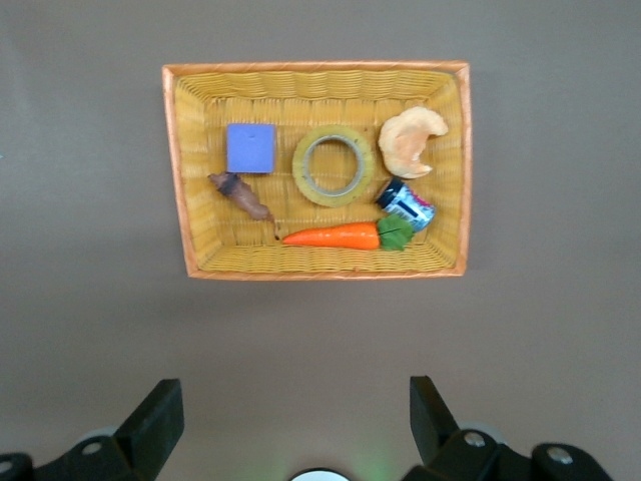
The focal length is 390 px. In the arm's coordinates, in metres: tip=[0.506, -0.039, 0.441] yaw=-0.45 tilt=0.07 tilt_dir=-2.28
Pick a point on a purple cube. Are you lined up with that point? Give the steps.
Purple cube: at (250, 140)
Spot straight below the gripper: (318, 230)
Offset right in the image ≈ -0.085 m
Offset up in the image ≈ 0.125 m
Image right, in the arm's axes = (cos(yaw), sin(yaw)) = (cos(-0.45), sin(-0.45)) = (0.900, -0.435)
Image up, in the arm's axes = (-sin(yaw), cos(yaw)) = (0.435, 0.900)
Move = offset right · image right + offset up · image up = -0.085 · (0.900, -0.435) + 0.125 · (0.435, 0.900) = (-0.022, 0.149) m
New position = tip + move = (0.506, -0.039) + (-0.022, 0.149) = (0.484, 0.110) m
Distance to move = √((-0.022)² + 0.149²) = 0.151 m
Lined up (within 0.02 m)? 0.151 ≥ 0.02, so no
